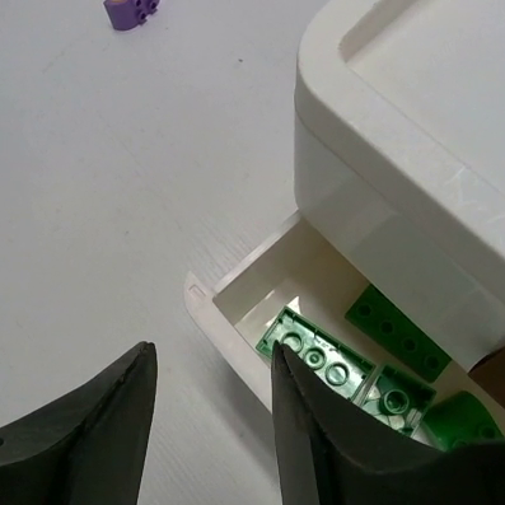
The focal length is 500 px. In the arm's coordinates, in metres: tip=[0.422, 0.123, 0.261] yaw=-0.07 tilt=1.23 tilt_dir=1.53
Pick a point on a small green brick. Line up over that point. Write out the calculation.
Small green brick: at (374, 314)
Spot straight below the gripper: (253, 429)
Offset right in the picture ≈ 0.077 m
Offset up in the picture ≈ 0.057 m
Picture right, in the arm's axes = (cos(yaw), sin(yaw)) = (cos(-0.07), sin(-0.07)) = (0.998, -0.070)
Picture up, in the arm's axes = (-sin(yaw), cos(yaw)) = (0.070, 0.998)
Move = offset right × picture right + offset up × picture up = 0.077 × (0.998, -0.070) + 0.057 × (0.070, 0.998) = (0.081, 0.051) m
New position = tip + move = (0.422, 0.123) + (0.081, 0.051) = (0.503, 0.174) m
Distance to move = √(0.081² + 0.051²) = 0.096 m
Lined up before the move (within 0.02 m)? 0.096 ≥ 0.02, so no
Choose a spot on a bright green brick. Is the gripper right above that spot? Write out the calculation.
Bright green brick: at (340, 368)
Spot straight below the gripper: (253, 429)
Offset right in the picture ≈ 0.055 m
Offset up in the picture ≈ 0.025 m
Picture right, in the arm's axes = (cos(yaw), sin(yaw)) = (cos(-0.07), sin(-0.07)) = (0.998, -0.070)
Picture up, in the arm's axes = (-sin(yaw), cos(yaw)) = (0.070, 0.998)
Move = offset right × picture right + offset up × picture up = 0.055 × (0.998, -0.070) + 0.025 × (0.070, 0.998) = (0.057, 0.021) m
New position = tip + move = (0.422, 0.123) + (0.057, 0.021) = (0.479, 0.144) m
Distance to move = √(0.057² + 0.021²) = 0.061 m
Lined up (within 0.02 m)? 0.061 ≥ 0.02, so no
